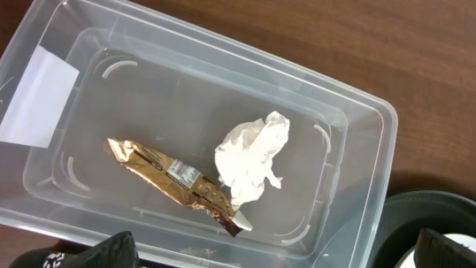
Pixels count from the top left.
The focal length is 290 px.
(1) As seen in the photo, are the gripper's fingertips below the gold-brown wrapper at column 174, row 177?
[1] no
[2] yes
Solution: [2] yes
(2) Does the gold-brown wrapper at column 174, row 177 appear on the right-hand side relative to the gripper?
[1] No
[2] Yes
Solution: [1] No
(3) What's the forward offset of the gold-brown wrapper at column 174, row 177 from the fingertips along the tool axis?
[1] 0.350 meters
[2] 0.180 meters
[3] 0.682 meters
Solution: [2] 0.180 meters
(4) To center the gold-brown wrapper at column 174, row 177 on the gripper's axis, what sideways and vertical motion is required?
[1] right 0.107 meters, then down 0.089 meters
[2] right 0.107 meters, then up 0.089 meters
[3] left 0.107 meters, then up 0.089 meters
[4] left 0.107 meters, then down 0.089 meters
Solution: [4] left 0.107 meters, then down 0.089 meters
